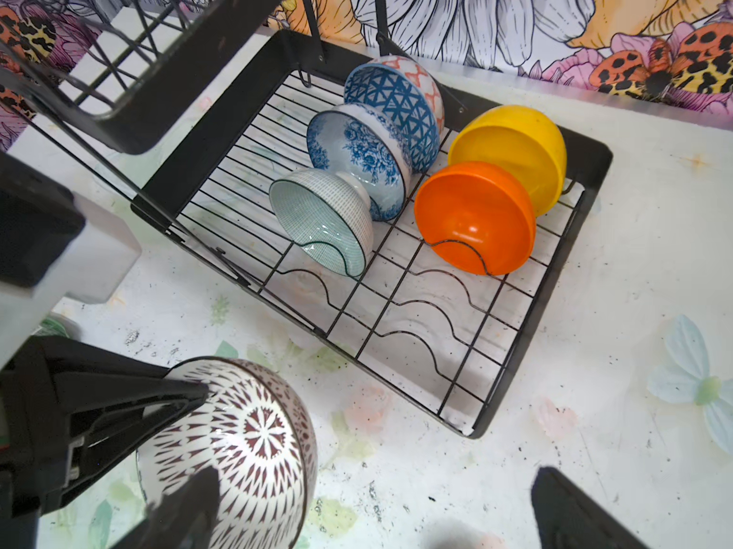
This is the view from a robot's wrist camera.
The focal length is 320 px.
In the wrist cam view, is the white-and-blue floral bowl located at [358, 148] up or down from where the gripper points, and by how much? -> Approximately 71 mm up.
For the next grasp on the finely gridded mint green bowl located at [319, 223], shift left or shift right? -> The answer is left.
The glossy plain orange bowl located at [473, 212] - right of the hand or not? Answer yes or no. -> Yes
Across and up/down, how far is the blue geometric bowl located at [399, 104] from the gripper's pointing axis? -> The gripper should go 25 mm right and 108 mm up.
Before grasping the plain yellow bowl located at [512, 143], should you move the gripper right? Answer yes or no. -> Yes
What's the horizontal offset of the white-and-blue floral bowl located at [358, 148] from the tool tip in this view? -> Approximately 15 mm left.
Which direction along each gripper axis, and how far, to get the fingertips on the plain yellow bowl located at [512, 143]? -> In the end effector's own frame, reaching the plain yellow bowl located at [512, 143] takes a move of 128 mm right, 78 mm up and 257 mm forward.
